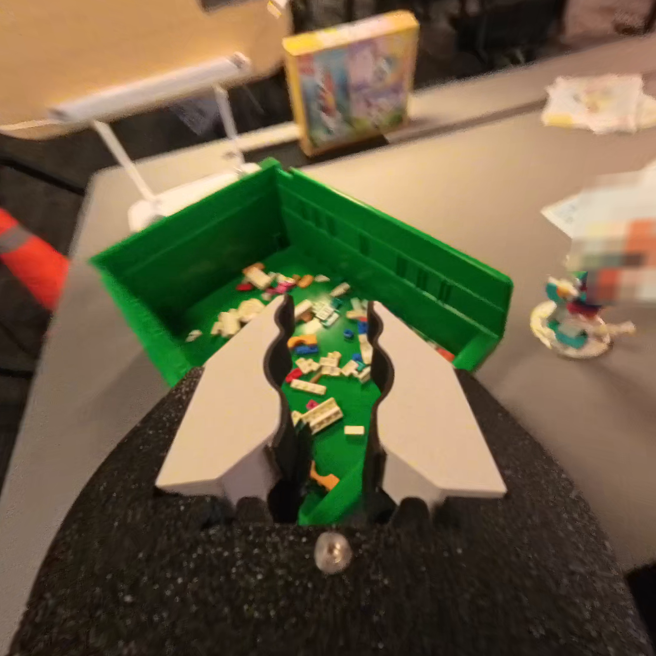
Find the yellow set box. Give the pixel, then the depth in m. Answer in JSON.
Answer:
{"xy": [349, 79], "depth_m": 0.484}

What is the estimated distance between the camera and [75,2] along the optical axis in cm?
30.1

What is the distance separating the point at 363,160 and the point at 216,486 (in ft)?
1.842

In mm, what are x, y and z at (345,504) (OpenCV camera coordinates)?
(11, 110, 192)

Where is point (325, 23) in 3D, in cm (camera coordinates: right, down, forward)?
(-2.9, -369.0, 390.1)

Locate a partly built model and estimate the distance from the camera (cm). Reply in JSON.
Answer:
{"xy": [565, 325], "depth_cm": 28.1}

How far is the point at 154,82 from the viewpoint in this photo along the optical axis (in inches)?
13.37

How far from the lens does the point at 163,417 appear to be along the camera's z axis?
0.077m

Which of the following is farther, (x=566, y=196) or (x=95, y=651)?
(x=566, y=196)

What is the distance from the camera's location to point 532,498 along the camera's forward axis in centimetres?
6.0

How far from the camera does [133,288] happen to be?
12.45 inches

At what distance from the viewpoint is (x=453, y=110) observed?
0.593 m

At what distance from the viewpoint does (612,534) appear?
20.8cm

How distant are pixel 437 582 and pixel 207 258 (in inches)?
14.25

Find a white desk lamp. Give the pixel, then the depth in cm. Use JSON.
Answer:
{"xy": [150, 96], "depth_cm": 34.7}

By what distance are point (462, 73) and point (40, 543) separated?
3.442 m

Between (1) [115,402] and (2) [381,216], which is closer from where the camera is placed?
(2) [381,216]

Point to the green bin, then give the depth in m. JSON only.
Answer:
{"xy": [400, 229], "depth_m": 0.262}

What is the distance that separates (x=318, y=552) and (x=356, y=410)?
0.230 meters

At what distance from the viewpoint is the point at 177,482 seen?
62mm

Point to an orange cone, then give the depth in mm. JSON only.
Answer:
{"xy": [9, 245], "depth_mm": 1064}

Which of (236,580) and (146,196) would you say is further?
(146,196)
